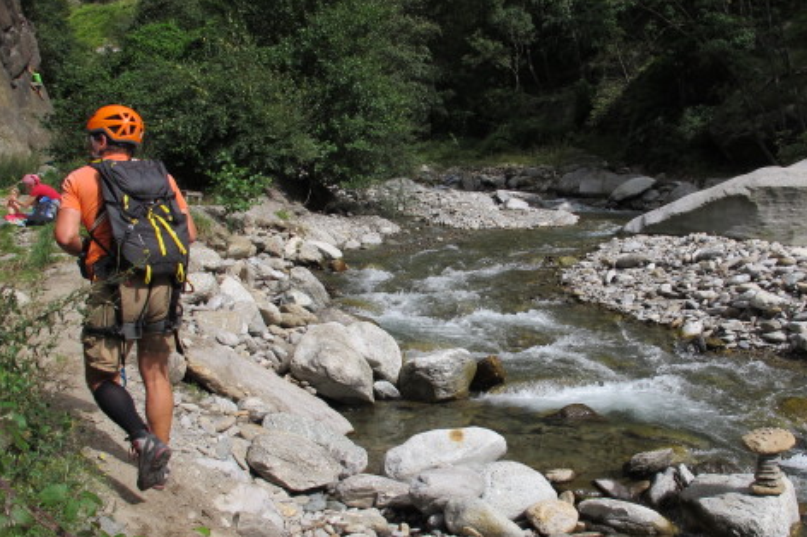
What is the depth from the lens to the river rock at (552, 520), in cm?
564.5
